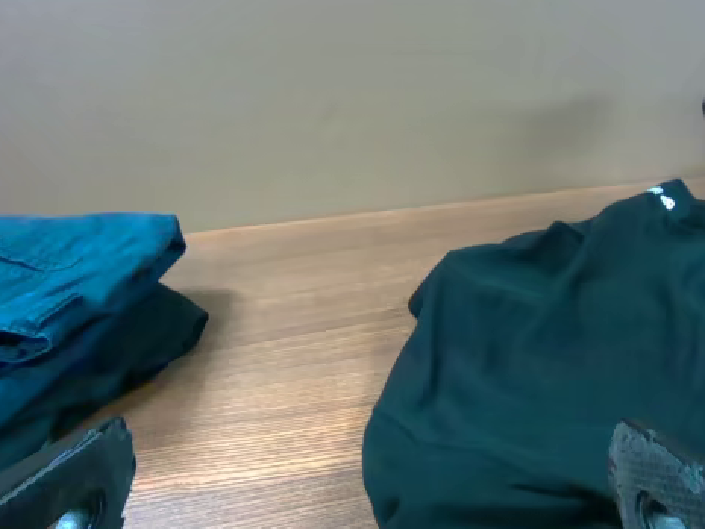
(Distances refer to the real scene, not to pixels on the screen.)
Find the distance between the spot at <376, 178> and the spot at <464, 425>. A rough figure will do. -> Looks like 373 mm.
Could you work out the distance between the spot at <352, 478> and the spot at <695, 484>? A rough figure will do. -> Roughly 241 mm in a straight line.
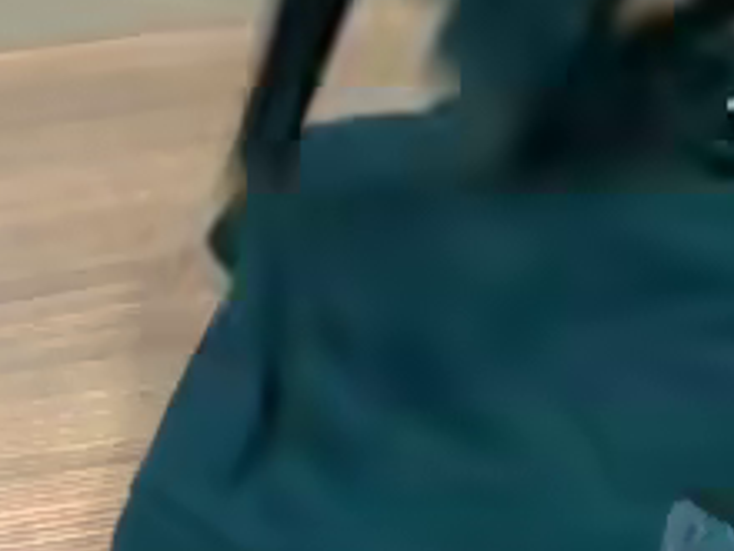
Find the distance between the spot at <95, 195> and the spot at <402, 101>. A rough figure will do. -> Looks like 162 mm.
Could you work out the distance between the spot at <198, 238> and the spot at <48, 101>? A rough figure will do. -> Roughly 151 mm in a straight line.
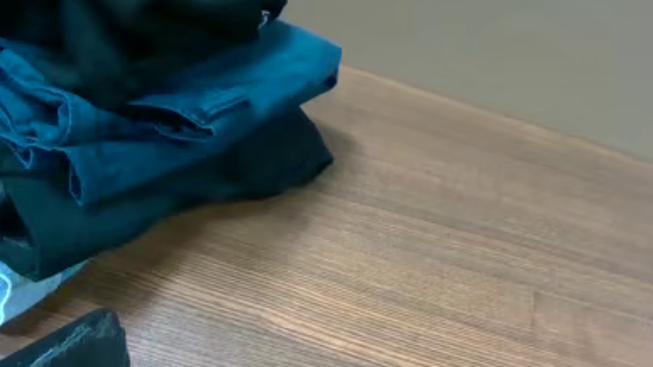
Find the distance between the spot at <256, 36> and the spot at <252, 58>. A rough figure will do. -> Looks like 25 mm.
Could you work out the distance between the spot at <400, 344> and the spot at <440, 200>? A rough figure will do. -> Roughly 154 mm in a straight line.
